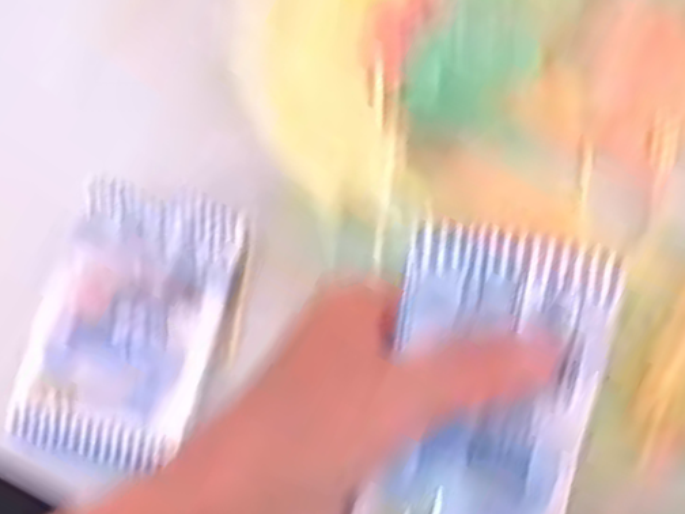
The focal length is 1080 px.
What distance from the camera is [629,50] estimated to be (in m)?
0.467

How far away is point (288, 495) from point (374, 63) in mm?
207

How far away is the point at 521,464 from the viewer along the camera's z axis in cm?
32.2

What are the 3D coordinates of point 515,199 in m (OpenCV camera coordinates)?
(0.072, -0.024, 0.453)

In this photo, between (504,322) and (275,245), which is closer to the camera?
(504,322)

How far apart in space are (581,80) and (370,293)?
0.619 feet

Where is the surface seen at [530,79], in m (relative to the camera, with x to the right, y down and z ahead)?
(0.079, -0.074, 0.460)

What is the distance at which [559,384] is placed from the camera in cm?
31.7

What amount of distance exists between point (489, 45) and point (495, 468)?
203mm

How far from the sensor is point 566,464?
0.318 m

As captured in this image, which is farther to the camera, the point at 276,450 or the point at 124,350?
the point at 124,350

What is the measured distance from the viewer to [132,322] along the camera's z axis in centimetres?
44.3

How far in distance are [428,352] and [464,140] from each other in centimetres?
15.7

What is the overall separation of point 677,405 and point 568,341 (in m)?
0.128

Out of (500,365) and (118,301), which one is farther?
(118,301)

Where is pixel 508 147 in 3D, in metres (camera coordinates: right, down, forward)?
(0.070, -0.046, 0.457)

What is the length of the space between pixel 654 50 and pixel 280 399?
0.826ft

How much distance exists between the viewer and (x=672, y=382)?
1.401ft

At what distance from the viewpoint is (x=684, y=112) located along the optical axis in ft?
1.532

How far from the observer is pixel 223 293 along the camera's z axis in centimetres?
44.8

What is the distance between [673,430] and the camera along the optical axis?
0.415 metres
